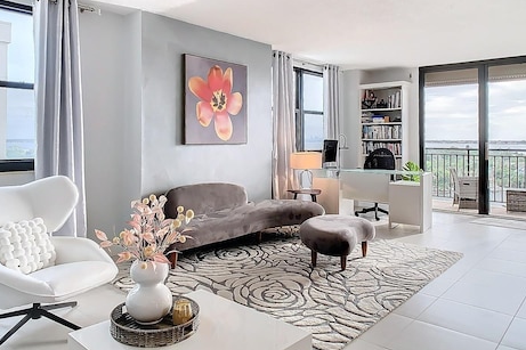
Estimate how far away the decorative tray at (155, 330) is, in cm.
176.6
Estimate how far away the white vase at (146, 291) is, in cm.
182.8
